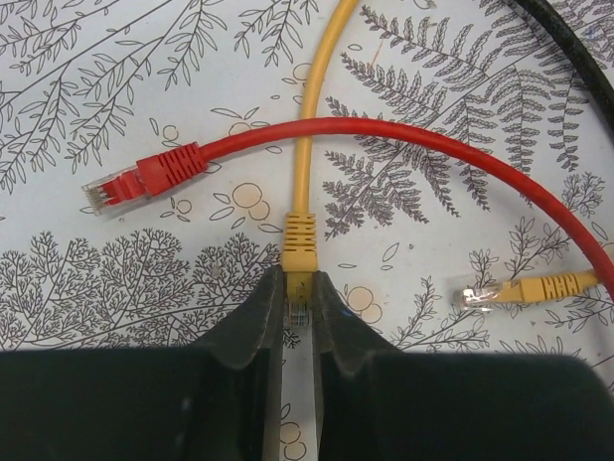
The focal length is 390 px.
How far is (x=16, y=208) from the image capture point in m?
0.146

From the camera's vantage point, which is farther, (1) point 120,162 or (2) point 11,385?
(1) point 120,162

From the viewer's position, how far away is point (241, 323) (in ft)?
0.300

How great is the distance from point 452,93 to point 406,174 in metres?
0.037

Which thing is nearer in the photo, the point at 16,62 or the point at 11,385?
the point at 11,385

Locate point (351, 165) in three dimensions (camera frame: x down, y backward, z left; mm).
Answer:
(-25, -152, -17)

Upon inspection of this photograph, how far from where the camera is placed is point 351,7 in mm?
148

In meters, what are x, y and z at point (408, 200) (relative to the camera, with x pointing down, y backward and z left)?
(-0.012, -0.154, -0.040)

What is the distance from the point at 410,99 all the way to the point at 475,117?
27 millimetres

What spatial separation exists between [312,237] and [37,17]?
0.435 feet

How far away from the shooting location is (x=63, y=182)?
0.481ft

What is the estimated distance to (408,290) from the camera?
0.510ft

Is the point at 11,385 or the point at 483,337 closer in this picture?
the point at 11,385

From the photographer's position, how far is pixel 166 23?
0.147 m

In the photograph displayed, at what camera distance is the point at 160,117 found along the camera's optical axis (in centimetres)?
14.8

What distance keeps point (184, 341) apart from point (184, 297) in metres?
0.017

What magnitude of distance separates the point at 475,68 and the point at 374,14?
0.045 m

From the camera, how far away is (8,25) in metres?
0.144

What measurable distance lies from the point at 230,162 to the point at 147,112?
37mm

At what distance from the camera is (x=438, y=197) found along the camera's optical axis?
15.5 cm

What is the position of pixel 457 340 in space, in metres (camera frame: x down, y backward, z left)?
(0.044, -0.157, -0.061)
